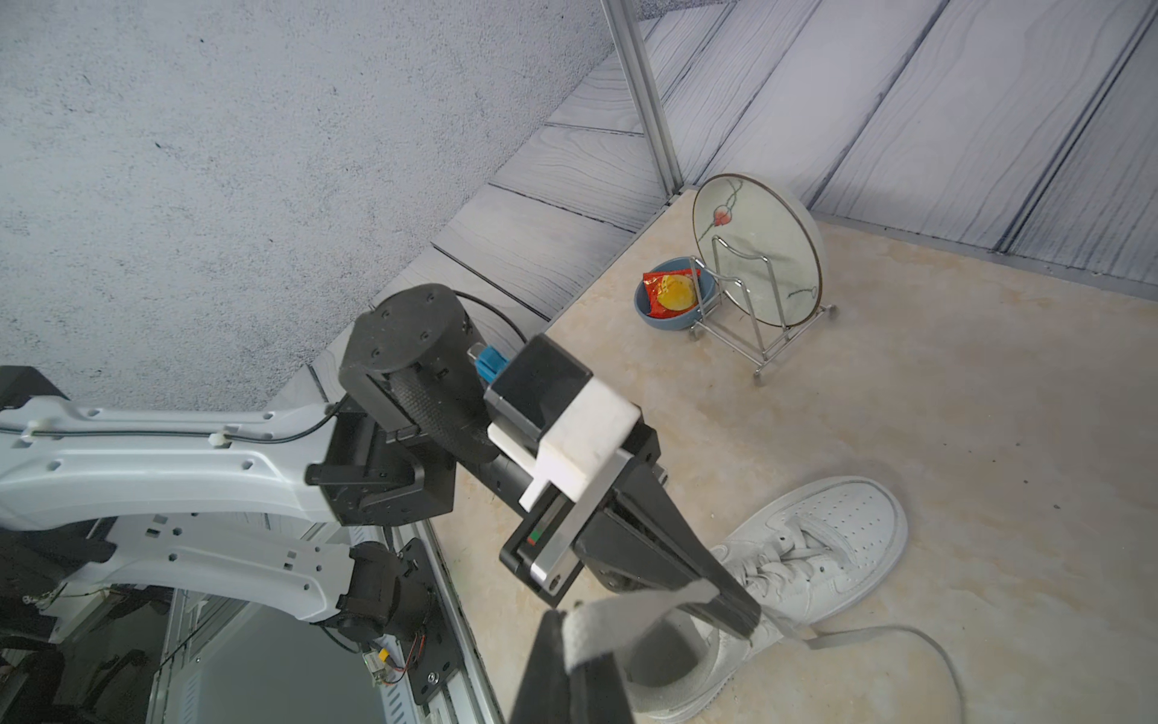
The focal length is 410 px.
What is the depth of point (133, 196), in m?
0.445
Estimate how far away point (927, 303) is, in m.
0.442
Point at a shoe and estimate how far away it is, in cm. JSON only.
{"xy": [814, 551], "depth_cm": 31.6}
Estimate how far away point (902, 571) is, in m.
0.341
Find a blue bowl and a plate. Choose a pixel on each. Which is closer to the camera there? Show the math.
Blue bowl: pixel (677, 323), depth ≈ 55.8 cm
Plate: pixel (745, 212), depth ≈ 42.0 cm
Compare the depths: 42.0 < 55.8
Closer to the camera: plate
